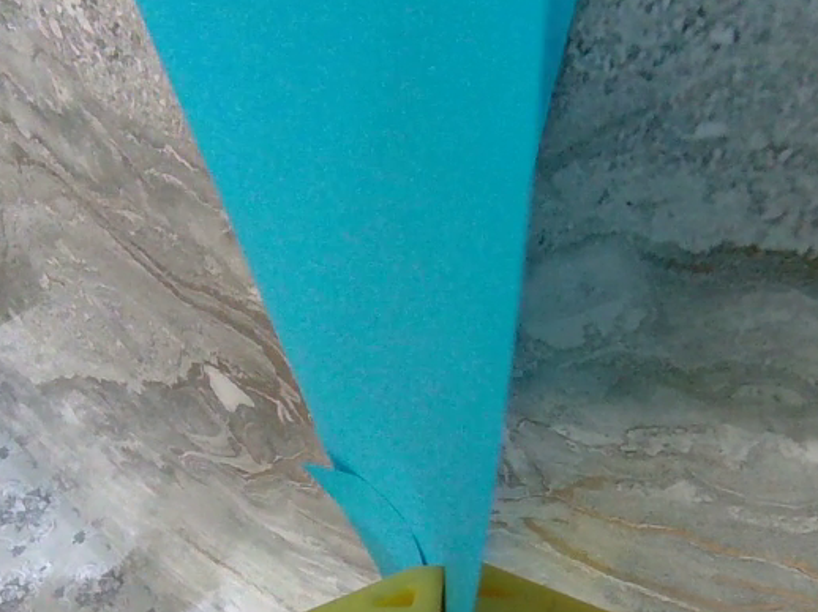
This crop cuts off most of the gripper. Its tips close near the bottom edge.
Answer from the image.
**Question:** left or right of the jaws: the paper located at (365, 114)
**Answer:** Confirmed: left.

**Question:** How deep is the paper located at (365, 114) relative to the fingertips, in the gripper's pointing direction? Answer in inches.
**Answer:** Around 0.9 in to go.

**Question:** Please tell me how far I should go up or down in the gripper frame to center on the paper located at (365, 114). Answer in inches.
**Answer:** Jog 2.6 in up.

